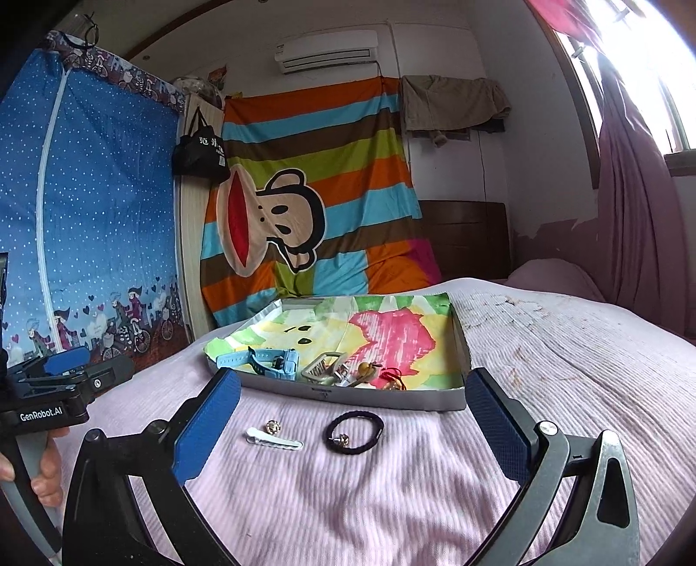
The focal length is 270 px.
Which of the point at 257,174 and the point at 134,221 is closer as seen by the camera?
the point at 134,221

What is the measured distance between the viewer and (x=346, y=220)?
1510mm

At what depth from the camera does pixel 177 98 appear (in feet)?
2.994

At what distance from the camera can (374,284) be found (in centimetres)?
129.7

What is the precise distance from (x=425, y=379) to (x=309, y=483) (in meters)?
0.196

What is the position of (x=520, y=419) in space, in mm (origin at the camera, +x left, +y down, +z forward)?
(-54, 39, 65)

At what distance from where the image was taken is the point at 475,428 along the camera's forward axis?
20.8 centimetres

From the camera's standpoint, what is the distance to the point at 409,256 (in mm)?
1443

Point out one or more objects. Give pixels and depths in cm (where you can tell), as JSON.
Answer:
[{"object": "grey rectangular clip", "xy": [320, 368], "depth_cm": 31.8}, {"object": "shallow grey cardboard tray", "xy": [357, 397], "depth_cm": 27.5}, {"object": "light blue watch", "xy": [272, 362]}, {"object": "bed", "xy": [544, 348], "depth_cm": 28.7}, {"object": "white hair clip", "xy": [274, 438], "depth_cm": 22.3}, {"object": "small gold stud earring", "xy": [342, 439], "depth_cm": 21.5}]

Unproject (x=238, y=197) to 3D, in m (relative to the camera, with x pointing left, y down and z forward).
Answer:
(0.659, -0.571, 1.410)

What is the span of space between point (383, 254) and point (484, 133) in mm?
1241

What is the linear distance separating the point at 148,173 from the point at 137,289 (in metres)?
0.505

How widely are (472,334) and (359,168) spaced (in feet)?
4.718

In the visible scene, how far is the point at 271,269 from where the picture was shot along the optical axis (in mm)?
1337

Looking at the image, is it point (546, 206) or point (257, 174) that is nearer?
point (546, 206)

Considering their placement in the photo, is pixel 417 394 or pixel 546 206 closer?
pixel 417 394

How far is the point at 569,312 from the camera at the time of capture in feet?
1.113

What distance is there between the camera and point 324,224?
153.5 centimetres
